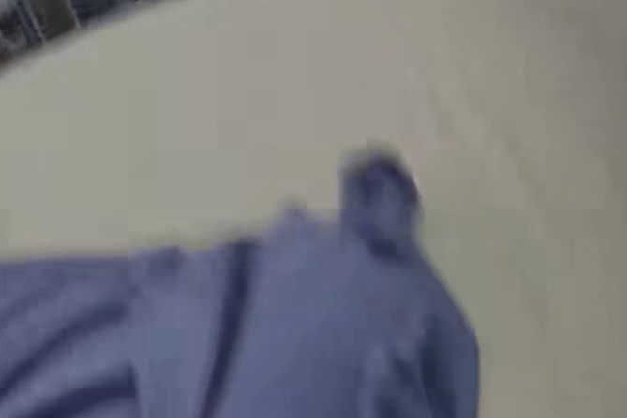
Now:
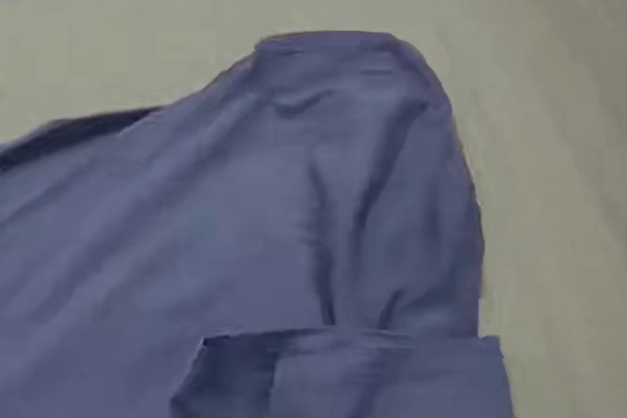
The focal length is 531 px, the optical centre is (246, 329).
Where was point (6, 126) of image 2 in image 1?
[26, 245]
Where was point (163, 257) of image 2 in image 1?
[220, 405]
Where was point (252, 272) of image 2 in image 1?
[317, 417]
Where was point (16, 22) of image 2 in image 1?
[15, 112]
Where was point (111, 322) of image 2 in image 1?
out of view
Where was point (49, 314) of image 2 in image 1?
out of view
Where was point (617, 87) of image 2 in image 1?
out of view
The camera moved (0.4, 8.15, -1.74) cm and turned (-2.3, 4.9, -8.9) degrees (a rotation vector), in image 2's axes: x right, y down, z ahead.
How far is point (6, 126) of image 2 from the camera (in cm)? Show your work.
Same point in image 1: (26, 245)
Lens distortion: too large to triangulate
Depth by eye ~ 56.7 cm
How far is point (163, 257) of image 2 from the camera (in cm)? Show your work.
Same point in image 1: (220, 405)
Lens distortion: small
With the camera's turn undone = (220, 405) rotated by (2.3, -4.9, 8.9) degrees = (165, 376)
Disparity in y = 376 - 257 = 119 px
Pixels from centre = 376 - 329 = 47 px
Depth = (focal length * move down - pixels from centre * move ahead) / disparity = (531 * 8.15 - 47 * (-1.74)) / 119 = (4327.65 - (-81.78)) / 119 = 4409.43 / 119 = 37.1 cm
